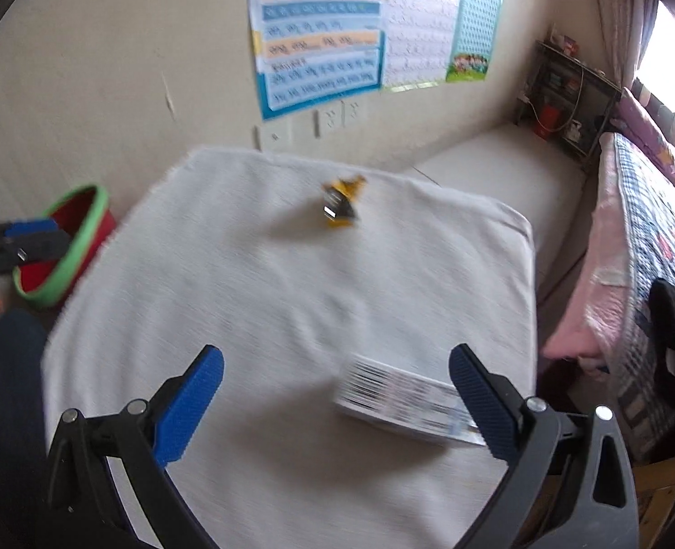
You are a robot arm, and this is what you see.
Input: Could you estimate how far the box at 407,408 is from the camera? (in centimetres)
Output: approx. 16.0 centimetres
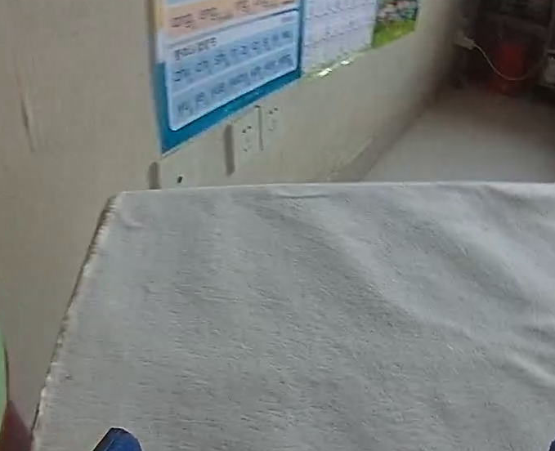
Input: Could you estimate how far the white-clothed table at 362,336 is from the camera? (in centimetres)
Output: approx. 31.7 centimetres
